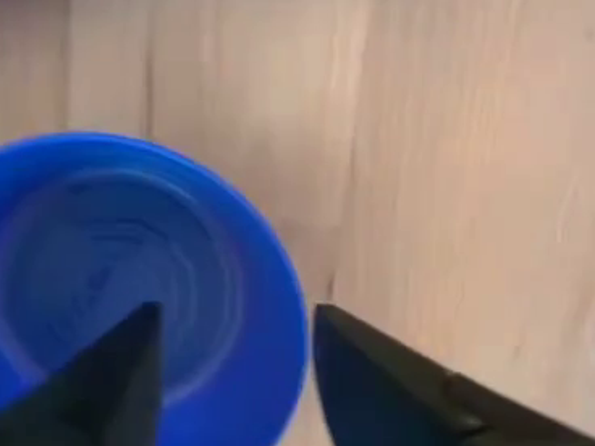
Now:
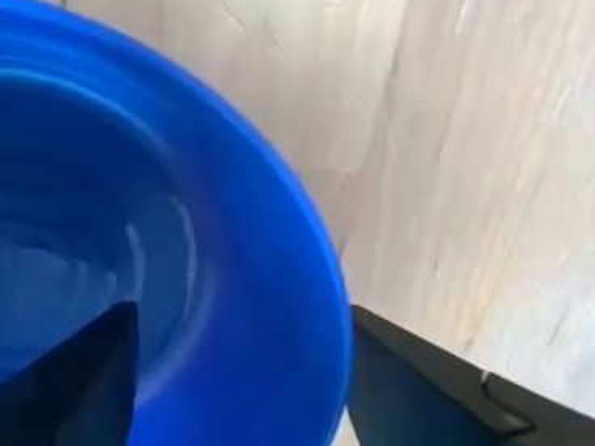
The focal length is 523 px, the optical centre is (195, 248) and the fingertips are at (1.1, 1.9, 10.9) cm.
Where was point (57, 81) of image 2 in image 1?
[147, 175]
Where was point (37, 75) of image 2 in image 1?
[137, 172]
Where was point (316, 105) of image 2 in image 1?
[303, 185]
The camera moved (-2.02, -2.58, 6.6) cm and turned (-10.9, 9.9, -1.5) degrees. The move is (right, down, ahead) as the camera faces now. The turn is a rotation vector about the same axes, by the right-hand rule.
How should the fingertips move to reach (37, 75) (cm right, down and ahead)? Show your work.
Same point in image 1: (137, 172)
Lens distortion: small, but there's too little parallax to triangulate reliably
Depth by eye ~ 10.7 cm
Right of the camera = (x - centre x) * depth / focal length = (37 - 195) * 10.7 / 523 = -3.2 cm
Down from the camera = (y - centre y) * depth / focal length = (75 - 248) * 10.7 / 523 = -3.5 cm
Offset = (right, down, depth) - fingertips = (-3.2, -3.5, 10.7) - (1.1, 1.9, 10.9) = (-4.3, -5.4, -0.2) cm
Between the fingers? no
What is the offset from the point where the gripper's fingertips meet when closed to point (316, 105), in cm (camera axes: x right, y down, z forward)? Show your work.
Same point in image 1: (303, 185)
Lens distortion: small
Corrected for the turn = (303, 185) rotated by (10.9, -9.9, 1.5) degrees = (216, 84)
Shift in x = 216 - 316 = -100 px
Pixels from centre = 216 - 195 = 21 px
Depth = (focal length * move right - pixels from centre * move ahead) / shift = (523 * (-2.02) - 21 * 6.6) / (-100) = (-1056.46 - 138.6) / (-100) = -1195.06 / (-100) = 12.0 cm
Right of the camera = (x - centre x) * depth / focal length = (316 - 195) * 12.0 / 523 = 2.8 cm
Down from the camera = (y - centre y) * depth / focal length = (105 - 248) * 12.0 / 523 = -3.3 cm
Offset = (right, down, depth) - fingertips = (2.8, -3.3, 12.0) - (1.1, 1.9, 10.9) = (1.7, -5.2, 1.1) cm
Between the fingers? no
